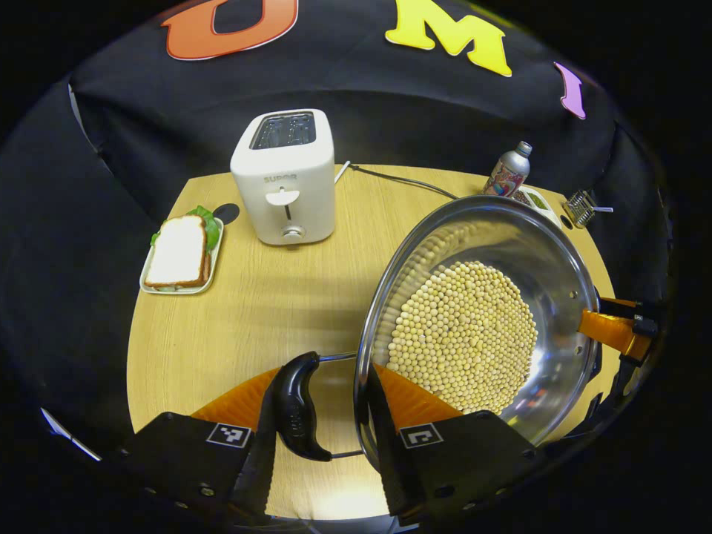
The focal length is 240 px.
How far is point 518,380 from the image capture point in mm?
164

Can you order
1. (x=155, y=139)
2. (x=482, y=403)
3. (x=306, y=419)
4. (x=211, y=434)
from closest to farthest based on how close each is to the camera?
(x=211, y=434)
(x=306, y=419)
(x=482, y=403)
(x=155, y=139)

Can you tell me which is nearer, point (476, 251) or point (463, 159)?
point (476, 251)

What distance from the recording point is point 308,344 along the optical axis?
0.197 metres

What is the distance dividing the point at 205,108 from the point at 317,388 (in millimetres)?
516

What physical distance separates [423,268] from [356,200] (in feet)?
0.537

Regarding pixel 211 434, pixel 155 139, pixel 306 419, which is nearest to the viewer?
pixel 211 434

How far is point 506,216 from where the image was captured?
159 millimetres

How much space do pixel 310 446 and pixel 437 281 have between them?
171 millimetres

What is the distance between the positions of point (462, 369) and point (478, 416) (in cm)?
11.0

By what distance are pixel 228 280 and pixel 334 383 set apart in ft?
0.515

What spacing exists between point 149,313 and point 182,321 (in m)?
0.051

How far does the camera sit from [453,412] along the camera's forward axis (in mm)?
78

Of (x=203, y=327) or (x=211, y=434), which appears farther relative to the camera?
(x=203, y=327)

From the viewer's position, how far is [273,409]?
0.090 meters

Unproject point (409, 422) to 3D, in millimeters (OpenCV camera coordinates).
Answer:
(23, 70, 74)

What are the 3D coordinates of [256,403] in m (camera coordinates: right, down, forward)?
(-0.045, 0.073, 0.088)

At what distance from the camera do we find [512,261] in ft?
0.663

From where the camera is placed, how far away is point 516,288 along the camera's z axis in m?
0.209

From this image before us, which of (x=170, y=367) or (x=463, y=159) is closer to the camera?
(x=170, y=367)

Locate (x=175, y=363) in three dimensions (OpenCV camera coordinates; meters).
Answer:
(-0.174, 0.108, 0.164)

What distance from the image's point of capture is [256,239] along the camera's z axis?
0.828 feet

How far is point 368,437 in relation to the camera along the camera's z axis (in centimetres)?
9.5
